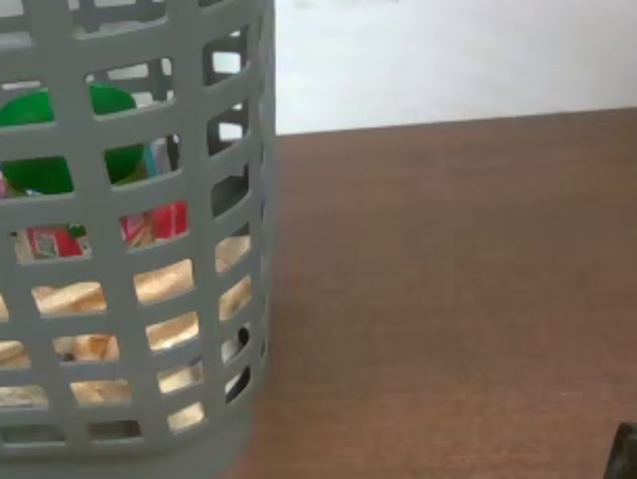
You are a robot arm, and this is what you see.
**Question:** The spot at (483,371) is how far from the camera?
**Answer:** 0.357 m

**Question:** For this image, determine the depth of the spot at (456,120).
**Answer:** 0.628 m

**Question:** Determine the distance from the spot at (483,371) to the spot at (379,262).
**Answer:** 0.111 m

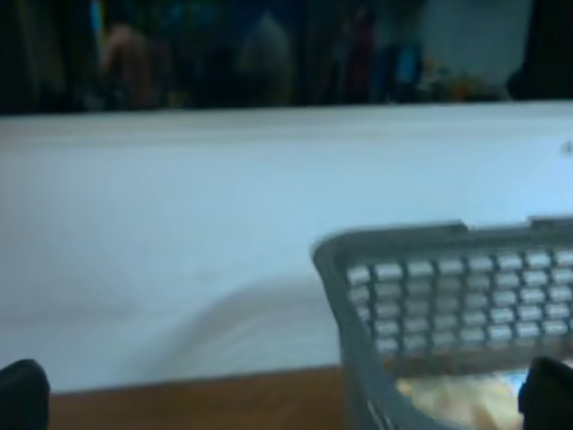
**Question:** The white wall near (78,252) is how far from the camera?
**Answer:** 0.607 m

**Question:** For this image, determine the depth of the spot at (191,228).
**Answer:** 0.613 m

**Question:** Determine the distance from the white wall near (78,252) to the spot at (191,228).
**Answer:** 0.151 m

